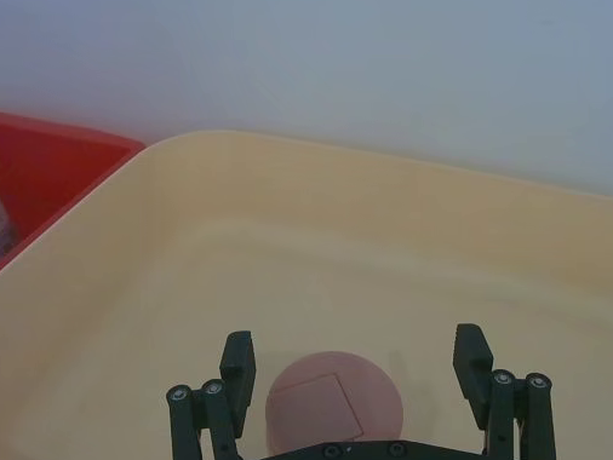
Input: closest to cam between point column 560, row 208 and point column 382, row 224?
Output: point column 560, row 208
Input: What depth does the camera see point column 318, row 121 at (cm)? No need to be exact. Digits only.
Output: 32
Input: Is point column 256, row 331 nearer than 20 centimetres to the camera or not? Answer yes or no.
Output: no
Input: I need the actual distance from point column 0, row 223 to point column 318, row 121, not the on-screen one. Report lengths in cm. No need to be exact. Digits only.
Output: 21
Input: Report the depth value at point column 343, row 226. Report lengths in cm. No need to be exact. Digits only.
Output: 33
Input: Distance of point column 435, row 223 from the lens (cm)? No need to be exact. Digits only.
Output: 31
